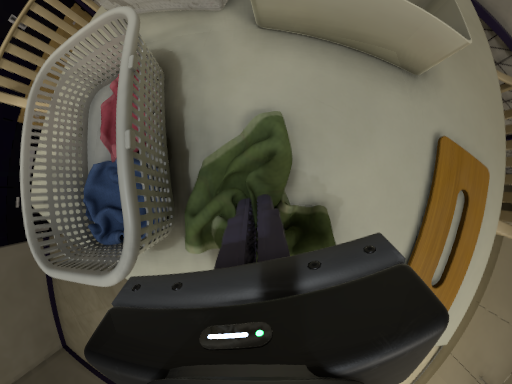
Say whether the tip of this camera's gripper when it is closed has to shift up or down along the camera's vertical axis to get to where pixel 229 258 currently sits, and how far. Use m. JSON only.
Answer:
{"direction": "down", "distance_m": 0.018}

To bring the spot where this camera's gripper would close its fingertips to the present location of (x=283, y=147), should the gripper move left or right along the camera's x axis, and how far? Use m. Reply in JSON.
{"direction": "right", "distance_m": 0.021}

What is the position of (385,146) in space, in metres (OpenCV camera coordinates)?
(0.132, -0.046, 0.180)

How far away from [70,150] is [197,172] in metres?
0.17

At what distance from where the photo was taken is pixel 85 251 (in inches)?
6.54

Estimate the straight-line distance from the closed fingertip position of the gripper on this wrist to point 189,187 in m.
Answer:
0.07

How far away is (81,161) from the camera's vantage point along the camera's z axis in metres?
0.21

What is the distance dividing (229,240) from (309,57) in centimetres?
19.8

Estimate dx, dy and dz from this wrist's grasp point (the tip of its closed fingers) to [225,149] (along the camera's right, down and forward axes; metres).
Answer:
(-0.029, -0.055, 0.004)

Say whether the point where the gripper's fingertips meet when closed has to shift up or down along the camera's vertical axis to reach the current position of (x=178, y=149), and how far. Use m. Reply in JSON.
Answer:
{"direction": "up", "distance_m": 0.058}

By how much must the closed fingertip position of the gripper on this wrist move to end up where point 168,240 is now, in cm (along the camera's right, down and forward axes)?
(-9.3, 3.6, 1.5)

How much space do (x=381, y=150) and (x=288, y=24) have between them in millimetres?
165

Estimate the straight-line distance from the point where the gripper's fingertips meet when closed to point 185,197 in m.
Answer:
0.07

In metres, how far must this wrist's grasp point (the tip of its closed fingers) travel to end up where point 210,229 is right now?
0.05

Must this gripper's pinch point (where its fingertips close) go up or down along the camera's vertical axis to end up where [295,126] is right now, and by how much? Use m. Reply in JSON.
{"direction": "up", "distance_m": 0.077}

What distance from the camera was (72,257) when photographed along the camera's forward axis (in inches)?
5.69

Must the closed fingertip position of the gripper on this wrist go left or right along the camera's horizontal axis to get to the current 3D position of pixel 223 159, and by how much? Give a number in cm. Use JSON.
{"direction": "left", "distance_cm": 3.1}

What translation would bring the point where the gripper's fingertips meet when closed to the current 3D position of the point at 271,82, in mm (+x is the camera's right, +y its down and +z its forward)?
(15, -125, 3)

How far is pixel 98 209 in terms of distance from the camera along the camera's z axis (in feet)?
0.63

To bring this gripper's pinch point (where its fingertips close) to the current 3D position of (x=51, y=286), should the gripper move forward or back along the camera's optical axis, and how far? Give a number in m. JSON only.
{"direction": "forward", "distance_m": 0.915}
